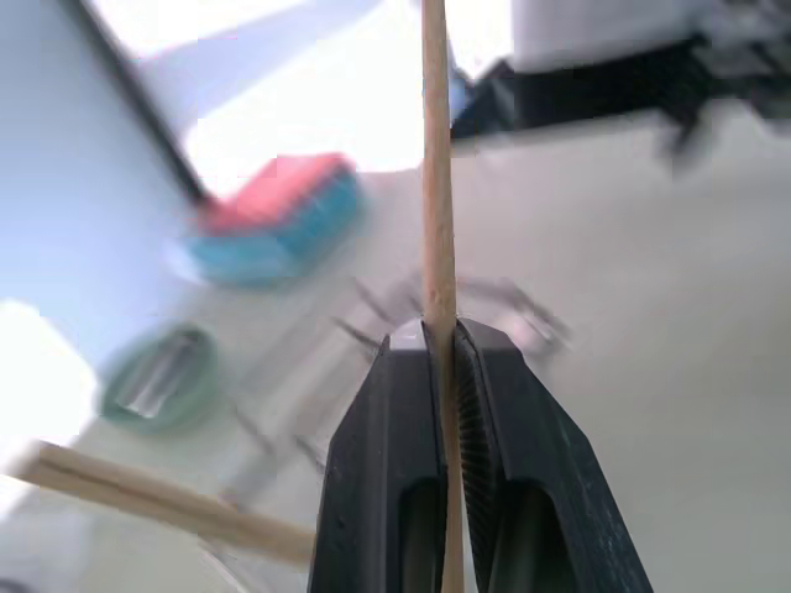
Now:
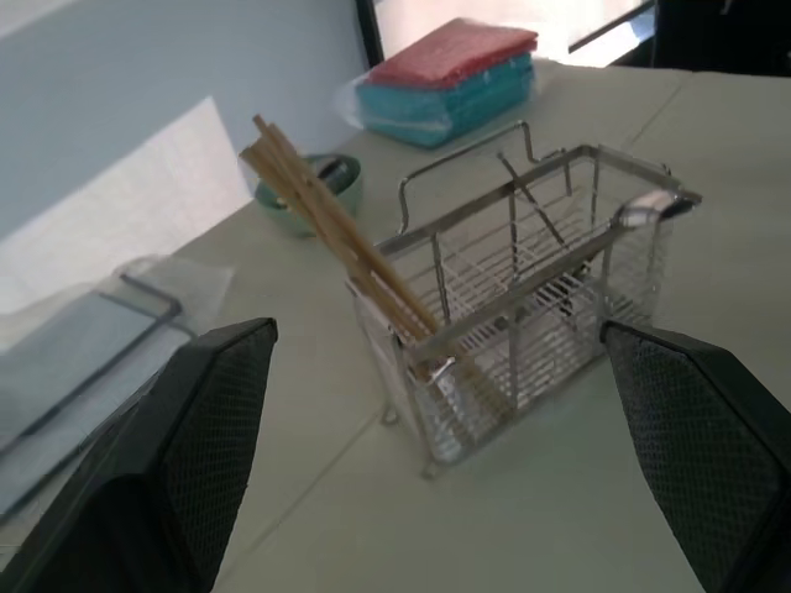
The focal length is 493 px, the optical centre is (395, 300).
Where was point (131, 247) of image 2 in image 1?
out of view
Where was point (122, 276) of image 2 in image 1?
out of view
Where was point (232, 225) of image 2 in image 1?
[81, 448]
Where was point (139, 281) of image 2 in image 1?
out of view
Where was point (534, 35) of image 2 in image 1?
[351, 155]
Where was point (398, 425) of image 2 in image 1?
out of view
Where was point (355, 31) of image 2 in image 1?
[179, 189]
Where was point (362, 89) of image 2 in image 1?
[197, 250]
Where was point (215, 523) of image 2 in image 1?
on the gripper
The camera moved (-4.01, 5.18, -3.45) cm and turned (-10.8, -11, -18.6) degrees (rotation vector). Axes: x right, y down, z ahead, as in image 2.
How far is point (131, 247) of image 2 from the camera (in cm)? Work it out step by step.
In image 1: out of view, so can't triangulate
Depth ≈ 75.7 cm
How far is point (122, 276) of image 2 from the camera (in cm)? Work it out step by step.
In image 1: out of view, so can't triangulate
Depth ≈ 56.5 cm
